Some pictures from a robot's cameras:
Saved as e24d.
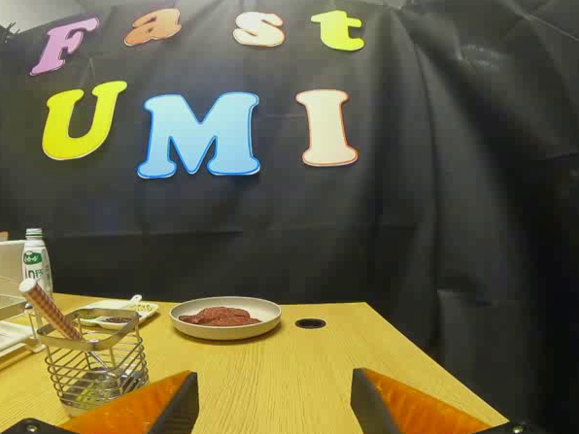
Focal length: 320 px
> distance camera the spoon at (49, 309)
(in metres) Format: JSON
{"result_m": 0.170}
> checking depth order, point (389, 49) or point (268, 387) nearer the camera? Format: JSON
{"result": "point (268, 387)"}
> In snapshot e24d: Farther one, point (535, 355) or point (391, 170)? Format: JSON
{"result": "point (391, 170)"}
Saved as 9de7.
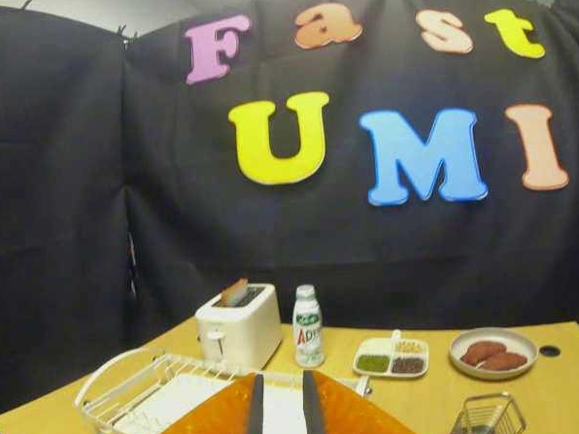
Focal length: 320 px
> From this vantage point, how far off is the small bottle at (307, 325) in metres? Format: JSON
{"result_m": 0.572}
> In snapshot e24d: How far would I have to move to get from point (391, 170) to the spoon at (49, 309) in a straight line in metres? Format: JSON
{"result_m": 0.916}
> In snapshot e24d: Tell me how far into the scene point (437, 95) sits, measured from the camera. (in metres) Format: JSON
{"result_m": 0.878}
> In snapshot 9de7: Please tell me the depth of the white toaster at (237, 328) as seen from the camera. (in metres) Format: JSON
{"result_m": 0.546}
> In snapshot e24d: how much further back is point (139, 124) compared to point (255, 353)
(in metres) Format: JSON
{"result_m": 0.473}
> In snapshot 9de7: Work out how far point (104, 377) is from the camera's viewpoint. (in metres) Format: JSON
{"result_m": 0.556}
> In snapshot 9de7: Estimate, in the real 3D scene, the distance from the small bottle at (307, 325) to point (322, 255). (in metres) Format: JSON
{"result_m": 0.366}
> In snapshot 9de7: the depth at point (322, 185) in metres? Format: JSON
{"result_m": 0.914}
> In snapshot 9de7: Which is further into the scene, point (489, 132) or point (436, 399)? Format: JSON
{"result": "point (489, 132)"}
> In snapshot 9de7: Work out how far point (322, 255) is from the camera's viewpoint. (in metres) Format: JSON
{"result_m": 0.917}
